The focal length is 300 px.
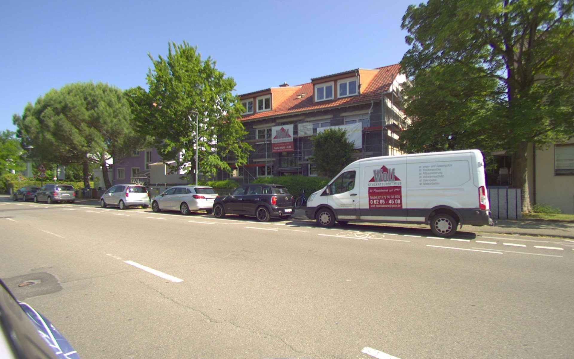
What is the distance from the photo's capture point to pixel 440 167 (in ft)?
28.6

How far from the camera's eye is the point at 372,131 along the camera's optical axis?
66.0 feet

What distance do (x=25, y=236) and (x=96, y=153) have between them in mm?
19248

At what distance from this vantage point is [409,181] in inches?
358

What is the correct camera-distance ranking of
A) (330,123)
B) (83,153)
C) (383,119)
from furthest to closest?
(83,153) → (330,123) → (383,119)

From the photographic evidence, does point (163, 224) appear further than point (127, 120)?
No

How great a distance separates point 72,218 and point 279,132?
14.8m

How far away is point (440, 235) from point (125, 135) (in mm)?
26554

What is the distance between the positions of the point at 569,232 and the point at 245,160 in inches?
755

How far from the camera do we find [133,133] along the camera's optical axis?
27486mm

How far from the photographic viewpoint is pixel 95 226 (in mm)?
11021

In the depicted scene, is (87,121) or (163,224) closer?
(163,224)

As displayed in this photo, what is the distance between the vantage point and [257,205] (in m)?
12.2

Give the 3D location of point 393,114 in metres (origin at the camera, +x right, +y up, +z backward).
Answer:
(8.43, 4.73, -22.62)

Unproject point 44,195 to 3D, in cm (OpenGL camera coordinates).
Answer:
(-1990, -140, -2500)

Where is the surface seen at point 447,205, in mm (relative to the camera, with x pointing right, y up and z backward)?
(4681, -739, -8487)

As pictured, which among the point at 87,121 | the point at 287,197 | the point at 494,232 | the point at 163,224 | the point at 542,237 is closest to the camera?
the point at 542,237

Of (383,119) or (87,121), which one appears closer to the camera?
(383,119)

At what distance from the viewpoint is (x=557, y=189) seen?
50.5 ft

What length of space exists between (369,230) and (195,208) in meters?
8.54

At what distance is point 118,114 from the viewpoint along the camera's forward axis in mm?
26762

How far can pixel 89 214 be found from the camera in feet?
51.4

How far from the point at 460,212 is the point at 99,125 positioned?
90.3 ft
